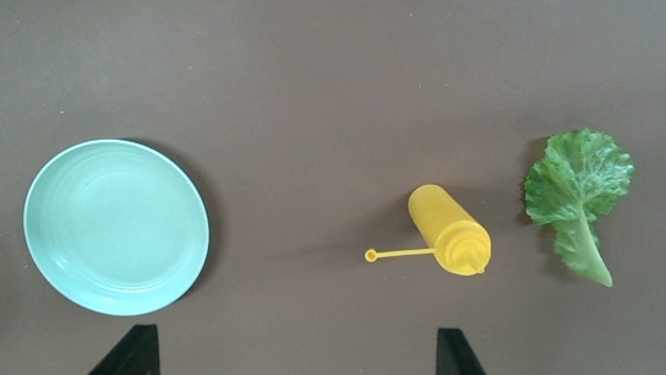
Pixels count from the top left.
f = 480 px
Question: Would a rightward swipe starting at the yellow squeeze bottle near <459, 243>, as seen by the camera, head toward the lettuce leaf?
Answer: yes

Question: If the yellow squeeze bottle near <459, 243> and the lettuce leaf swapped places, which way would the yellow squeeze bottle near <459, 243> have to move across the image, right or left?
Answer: right

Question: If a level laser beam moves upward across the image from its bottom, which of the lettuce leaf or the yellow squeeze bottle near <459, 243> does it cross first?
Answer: the yellow squeeze bottle

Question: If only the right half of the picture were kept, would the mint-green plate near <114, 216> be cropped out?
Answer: yes

